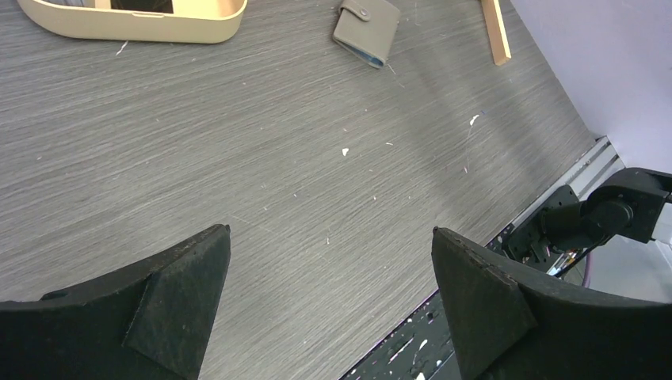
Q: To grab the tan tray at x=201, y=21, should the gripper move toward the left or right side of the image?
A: left
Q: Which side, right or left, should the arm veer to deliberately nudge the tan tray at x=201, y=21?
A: left
